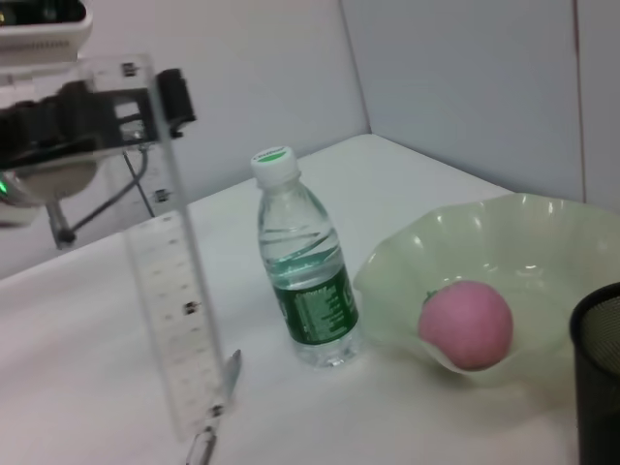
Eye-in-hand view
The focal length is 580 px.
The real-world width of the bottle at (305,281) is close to 5.8 centimeters.
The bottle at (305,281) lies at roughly 42.7 centimeters from the camera.
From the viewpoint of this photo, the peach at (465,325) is 40.0 centimeters away.
